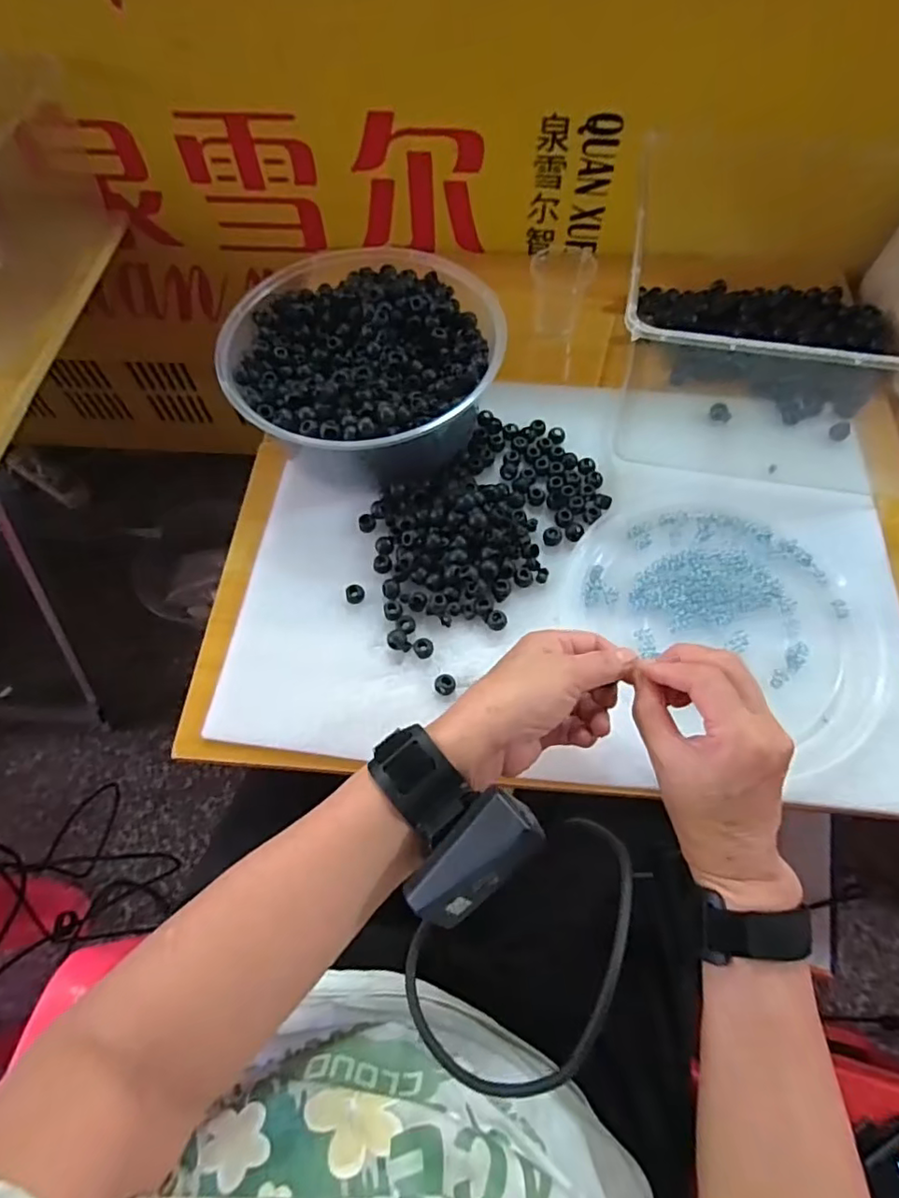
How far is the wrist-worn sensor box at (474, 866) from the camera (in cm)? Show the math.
Edge pixels: (525, 804), (414, 915)
Physical size: about 8.1 cm
Apparent size = sqrt((525 - 414)^2 + (915 - 804)^2) = 157 px
Focal length: about 590 px
Distance = focal length * physical size / apparent size = 590 * 8.1 / 157 = 30.4 cm
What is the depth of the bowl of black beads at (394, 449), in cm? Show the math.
Edge pixels: (214, 351), (506, 351)
Physical size: about 28.0 cm
Apparent size = 506 - 214 = 292 px
Distance = focal length * physical size / apparent size = 590 * 28.0 / 292 = 56.6 cm
